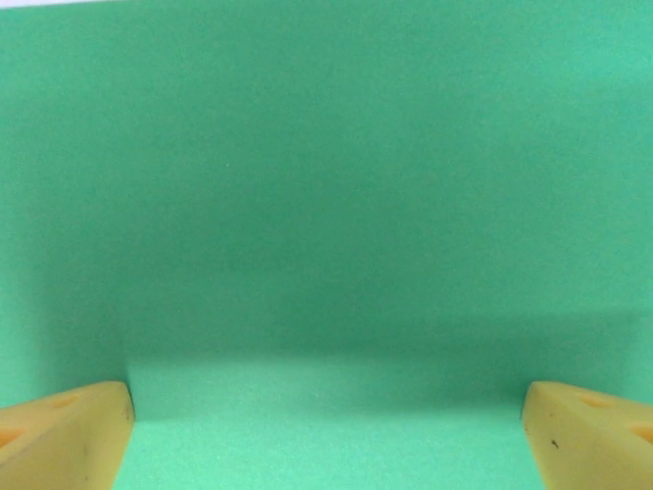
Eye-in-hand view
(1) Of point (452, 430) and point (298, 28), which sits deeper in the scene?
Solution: I think point (452, 430).
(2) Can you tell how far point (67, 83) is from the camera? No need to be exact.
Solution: Around 74 millimeters.
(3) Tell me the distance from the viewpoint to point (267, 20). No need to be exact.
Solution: It's about 71 millimeters away.
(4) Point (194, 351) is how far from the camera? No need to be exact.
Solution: Point (194, 351) sits about 90 millimeters away.
